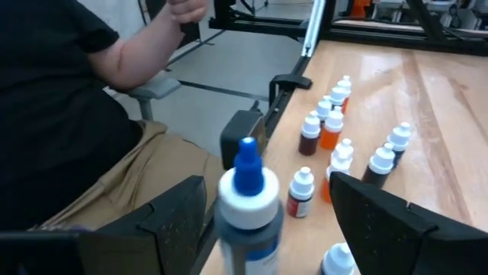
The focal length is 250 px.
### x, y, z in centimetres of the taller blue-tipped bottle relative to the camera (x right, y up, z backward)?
(0.2, -3.1, -10.3)

